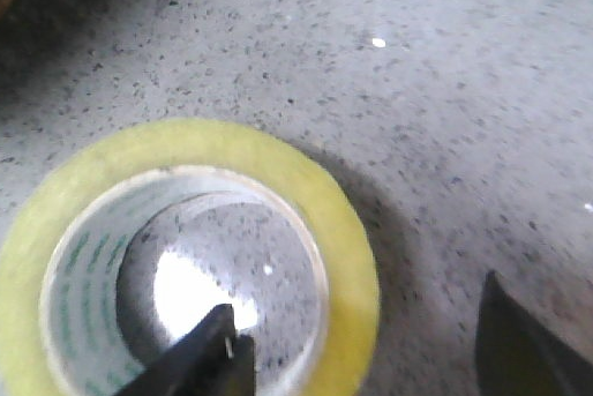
**Question:** Break down the path from the hand to the tape located at (150, 166) into its three gripper-frame parts. Report lengths in cm.
**Answer:** 6.2 centimeters left, 1.8 centimeters up and 5.9 centimeters forward in the gripper frame.

